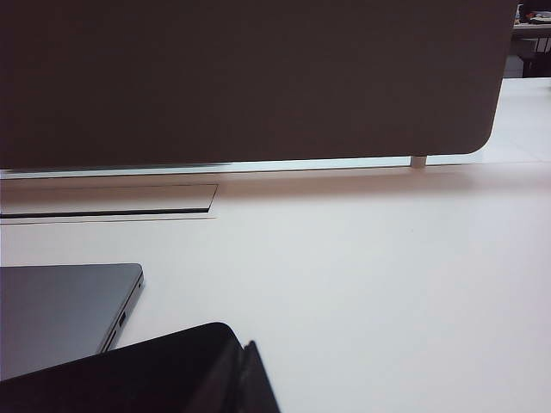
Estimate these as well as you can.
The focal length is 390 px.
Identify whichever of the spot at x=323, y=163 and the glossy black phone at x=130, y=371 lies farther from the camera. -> the spot at x=323, y=163
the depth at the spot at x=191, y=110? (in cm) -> 58.1cm from the camera.
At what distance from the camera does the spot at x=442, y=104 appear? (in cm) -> About 57.9cm.
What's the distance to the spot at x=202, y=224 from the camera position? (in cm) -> Somewhere near 49.2cm.
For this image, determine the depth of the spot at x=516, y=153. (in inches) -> Depth: 26.8in.
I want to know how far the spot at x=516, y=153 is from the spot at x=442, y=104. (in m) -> 0.209m
